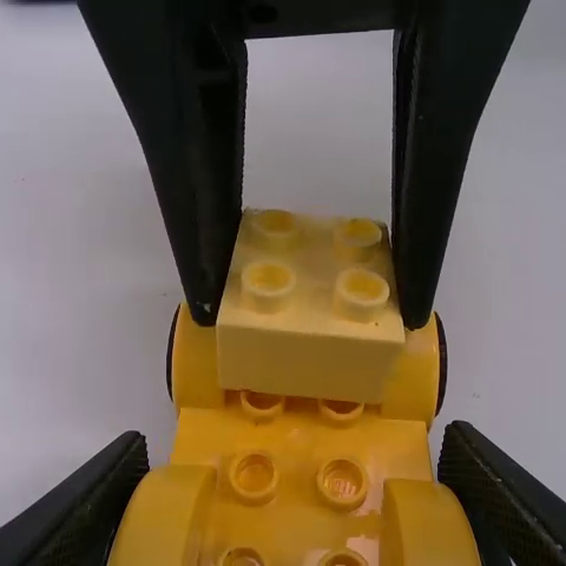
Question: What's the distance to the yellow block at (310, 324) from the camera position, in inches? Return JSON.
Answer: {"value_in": 3.1}

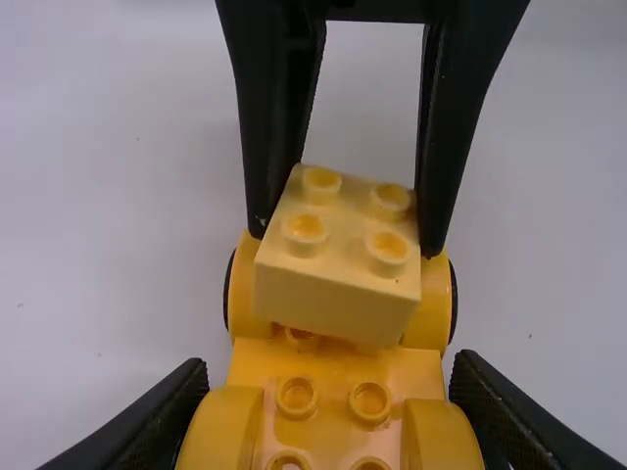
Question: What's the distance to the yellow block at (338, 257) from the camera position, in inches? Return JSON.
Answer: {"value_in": 3.0}

